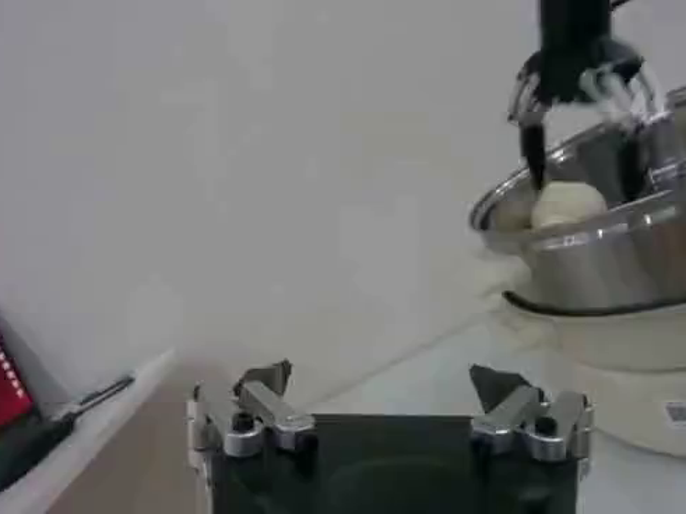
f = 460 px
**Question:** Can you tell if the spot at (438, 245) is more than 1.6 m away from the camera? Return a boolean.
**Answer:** false

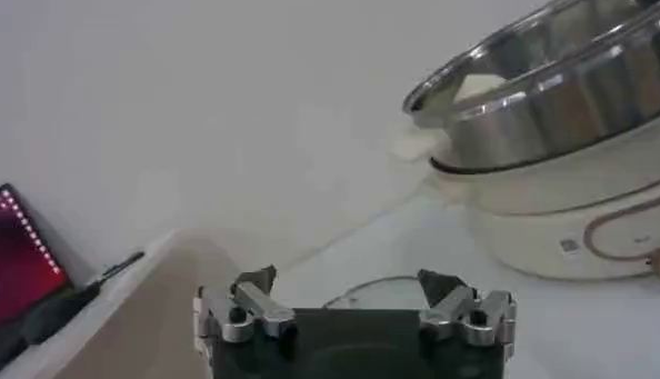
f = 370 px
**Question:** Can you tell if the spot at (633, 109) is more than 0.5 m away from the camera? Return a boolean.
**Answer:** false

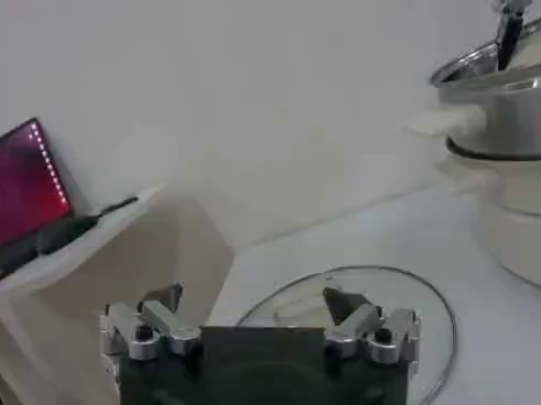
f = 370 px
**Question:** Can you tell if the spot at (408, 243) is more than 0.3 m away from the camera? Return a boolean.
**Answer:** true

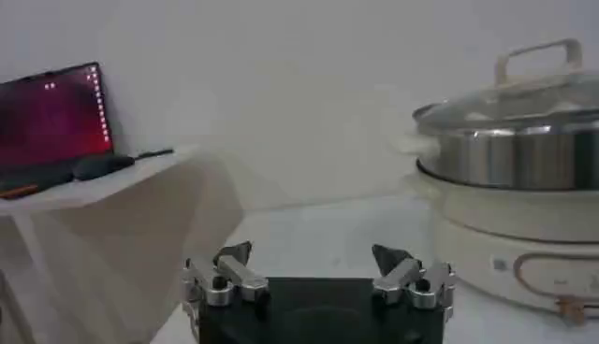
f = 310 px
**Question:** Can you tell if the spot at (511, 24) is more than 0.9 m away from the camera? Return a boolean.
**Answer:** false

